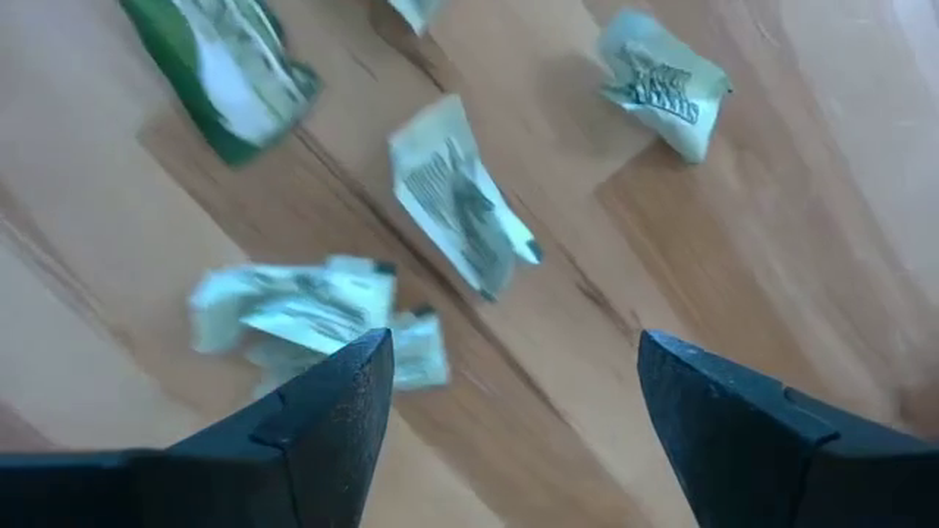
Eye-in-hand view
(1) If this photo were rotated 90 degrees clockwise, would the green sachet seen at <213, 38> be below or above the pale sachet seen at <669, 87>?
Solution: above
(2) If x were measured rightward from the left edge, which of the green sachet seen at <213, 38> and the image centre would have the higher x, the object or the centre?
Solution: the centre
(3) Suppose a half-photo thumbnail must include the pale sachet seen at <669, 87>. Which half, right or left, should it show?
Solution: right
